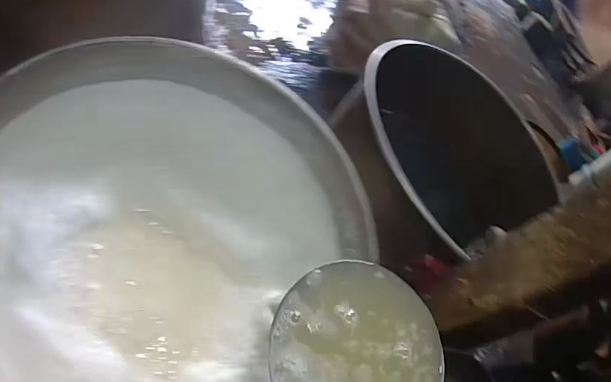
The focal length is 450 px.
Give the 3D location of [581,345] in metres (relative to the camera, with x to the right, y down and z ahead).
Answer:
(1.498, 0.690, 1.963)

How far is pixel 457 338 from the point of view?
87.9cm

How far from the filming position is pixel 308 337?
58.2cm

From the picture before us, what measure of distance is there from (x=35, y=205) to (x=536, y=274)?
2.855 ft

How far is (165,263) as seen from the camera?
2.452 feet

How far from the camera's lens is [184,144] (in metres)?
0.85

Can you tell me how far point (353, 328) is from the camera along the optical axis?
2.006 ft

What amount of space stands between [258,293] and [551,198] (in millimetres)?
1074

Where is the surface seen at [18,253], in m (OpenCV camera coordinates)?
(-0.469, 0.088, 0.633)

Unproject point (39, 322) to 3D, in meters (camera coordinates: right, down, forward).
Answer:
(-0.419, 0.200, 0.606)

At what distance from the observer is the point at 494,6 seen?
3671 millimetres

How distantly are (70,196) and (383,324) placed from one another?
0.56 metres

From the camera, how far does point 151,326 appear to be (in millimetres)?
684

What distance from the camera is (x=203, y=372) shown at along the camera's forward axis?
68.0 cm

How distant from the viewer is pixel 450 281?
90.5 centimetres
